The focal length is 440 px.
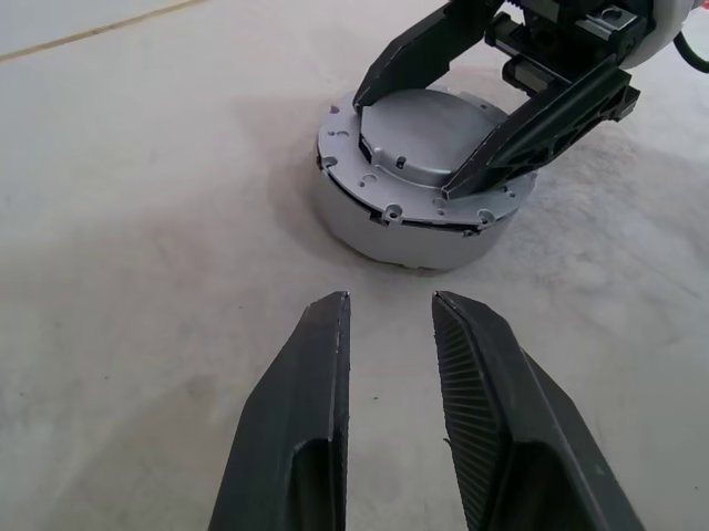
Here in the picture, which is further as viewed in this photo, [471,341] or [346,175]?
[346,175]

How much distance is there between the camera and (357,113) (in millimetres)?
199

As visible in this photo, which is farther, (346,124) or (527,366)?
(346,124)

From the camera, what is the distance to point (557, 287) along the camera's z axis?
0.213 m

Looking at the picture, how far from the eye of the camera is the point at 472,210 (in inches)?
6.79

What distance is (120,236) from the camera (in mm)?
192

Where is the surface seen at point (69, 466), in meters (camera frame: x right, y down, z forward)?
(-0.092, 0.065, 0.137)

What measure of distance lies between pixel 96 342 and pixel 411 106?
0.160 metres

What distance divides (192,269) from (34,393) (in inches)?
2.79

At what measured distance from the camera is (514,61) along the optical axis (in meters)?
0.193

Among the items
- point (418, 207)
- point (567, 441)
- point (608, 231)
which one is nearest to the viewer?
point (567, 441)

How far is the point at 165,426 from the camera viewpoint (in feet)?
0.489

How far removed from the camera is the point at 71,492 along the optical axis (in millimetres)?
133

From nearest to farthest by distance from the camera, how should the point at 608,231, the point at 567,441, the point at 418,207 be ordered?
the point at 567,441 → the point at 418,207 → the point at 608,231

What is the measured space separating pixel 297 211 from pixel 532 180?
0.109 m

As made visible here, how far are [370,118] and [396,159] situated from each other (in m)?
0.026

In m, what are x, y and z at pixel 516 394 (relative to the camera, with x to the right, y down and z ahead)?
(0.023, 0.019, 0.063)

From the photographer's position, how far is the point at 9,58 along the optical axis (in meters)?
0.252

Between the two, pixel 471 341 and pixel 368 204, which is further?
pixel 368 204

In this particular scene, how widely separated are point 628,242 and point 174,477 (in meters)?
0.247

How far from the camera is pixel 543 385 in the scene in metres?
0.066

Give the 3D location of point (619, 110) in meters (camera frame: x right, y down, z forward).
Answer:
(0.108, -0.063, 0.177)

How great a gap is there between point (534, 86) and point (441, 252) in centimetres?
8.3
